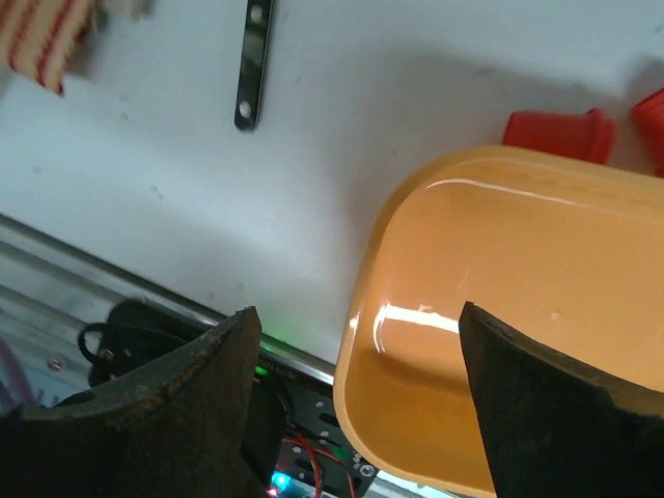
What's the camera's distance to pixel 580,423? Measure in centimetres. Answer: 7.5 centimetres
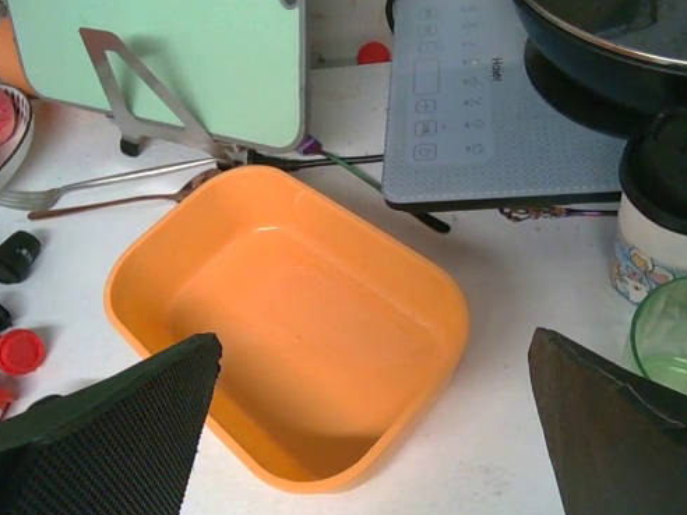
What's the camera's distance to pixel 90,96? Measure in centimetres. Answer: 55.2 centimetres
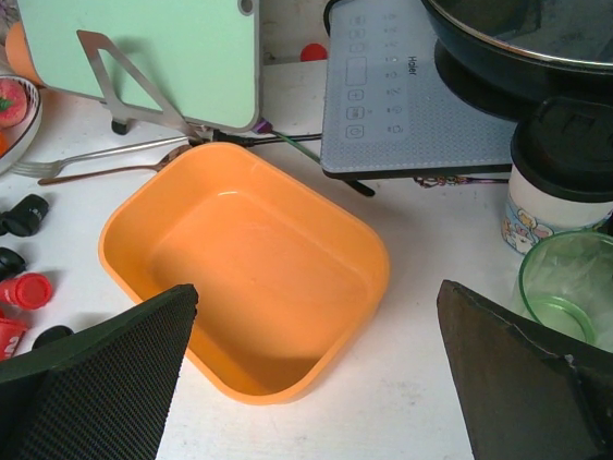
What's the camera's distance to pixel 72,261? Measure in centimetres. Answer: 45.9 centimetres
